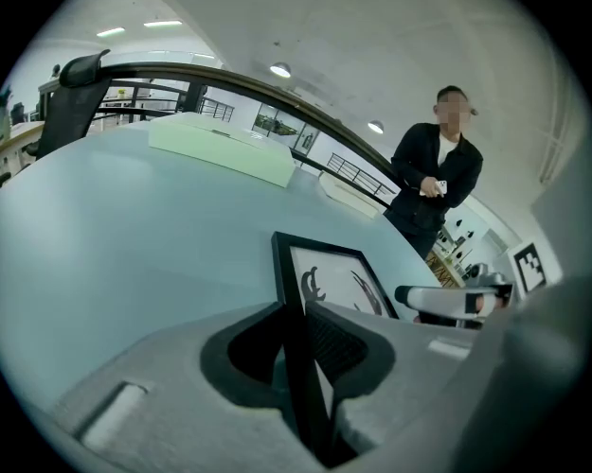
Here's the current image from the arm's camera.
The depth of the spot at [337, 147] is 545.6 centimetres.
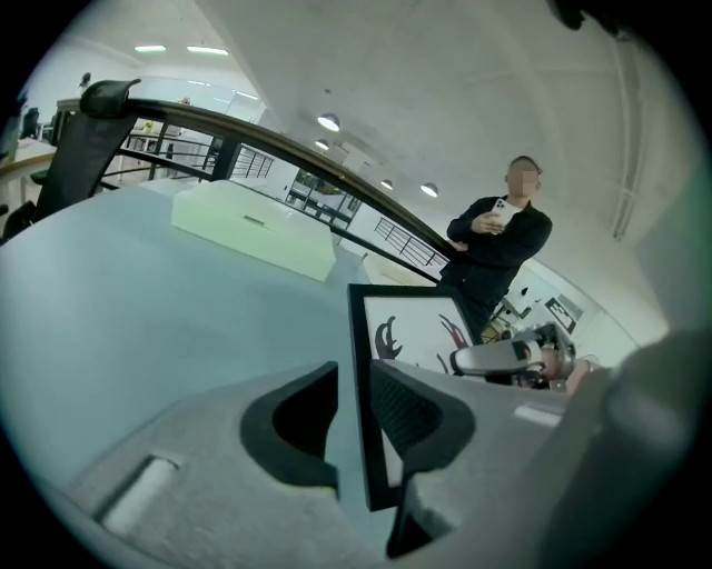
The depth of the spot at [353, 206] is 631.6 centimetres.
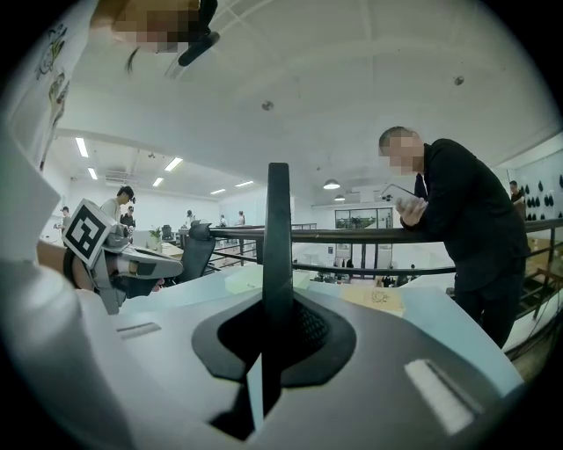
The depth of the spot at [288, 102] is 213.8 centimetres.
